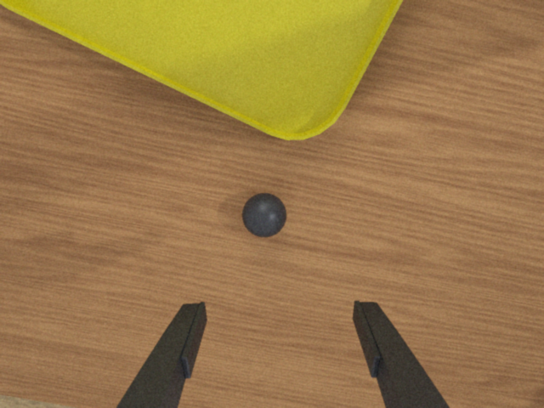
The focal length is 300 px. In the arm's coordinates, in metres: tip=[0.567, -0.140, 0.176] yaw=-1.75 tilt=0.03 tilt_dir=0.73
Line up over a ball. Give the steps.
Ball: at (264, 215)
Spot straight below the gripper: (281, 206)
Error right in the picture ≈ -0.014 m
Error up in the picture ≈ -0.003 m
Picture right, in the arm's axes = (cos(yaw), sin(yaw)) = (cos(-1.75), sin(-1.75)) = (-0.178, -0.984)
Picture up, in the arm's axes = (-sin(yaw), cos(yaw)) = (0.984, -0.178)
Move = error right × picture right + error up × picture up = -0.014 × (-0.178, -0.984) + (-0.003) × (0.984, -0.178) = (0.000, 0.014) m
Target = tip + move = (0.567, -0.140) + (0.000, 0.014) = (0.567, -0.126) m
Length of the move = √(0.000² + 0.014²) = 0.014 m
Already lined up (within 0.02 m)? 0.014 < 0.02, so yes
